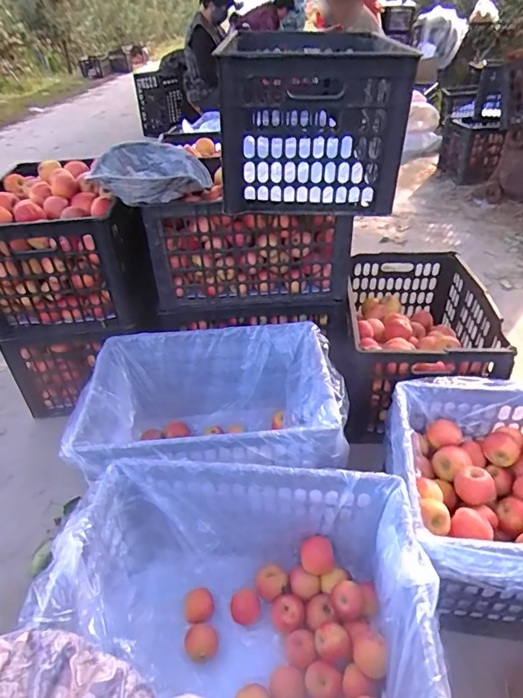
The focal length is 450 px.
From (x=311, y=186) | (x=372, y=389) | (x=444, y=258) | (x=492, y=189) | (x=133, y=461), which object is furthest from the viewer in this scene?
(x=492, y=189)

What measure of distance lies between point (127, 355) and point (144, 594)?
0.512 m

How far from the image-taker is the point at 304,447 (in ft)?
2.731

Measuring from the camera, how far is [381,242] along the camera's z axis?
7.154 feet

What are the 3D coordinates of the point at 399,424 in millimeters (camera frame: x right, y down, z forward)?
(252, 138, 828)

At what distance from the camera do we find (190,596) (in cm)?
80.2

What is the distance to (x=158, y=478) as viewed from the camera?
30.16 inches

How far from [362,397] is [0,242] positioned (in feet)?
2.797

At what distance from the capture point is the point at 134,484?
755mm

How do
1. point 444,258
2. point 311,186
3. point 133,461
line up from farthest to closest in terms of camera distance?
point 444,258
point 311,186
point 133,461

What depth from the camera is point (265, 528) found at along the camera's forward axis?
0.800 meters

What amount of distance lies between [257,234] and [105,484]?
0.638 metres

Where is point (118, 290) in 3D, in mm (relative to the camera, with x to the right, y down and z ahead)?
(-335, -138, 1056)

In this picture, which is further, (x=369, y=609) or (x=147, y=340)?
(x=147, y=340)

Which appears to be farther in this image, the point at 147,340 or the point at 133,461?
the point at 147,340

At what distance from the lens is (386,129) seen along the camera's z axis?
2.631 ft

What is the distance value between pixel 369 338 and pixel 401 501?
1.692ft

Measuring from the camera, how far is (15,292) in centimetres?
101.5

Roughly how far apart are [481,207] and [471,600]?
7.408ft

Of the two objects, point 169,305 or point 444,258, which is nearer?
point 169,305

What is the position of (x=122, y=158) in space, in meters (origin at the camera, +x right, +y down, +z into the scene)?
(-0.335, -0.459, 1.091)

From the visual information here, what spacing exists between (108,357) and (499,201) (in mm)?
2363

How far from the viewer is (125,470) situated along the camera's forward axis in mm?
748
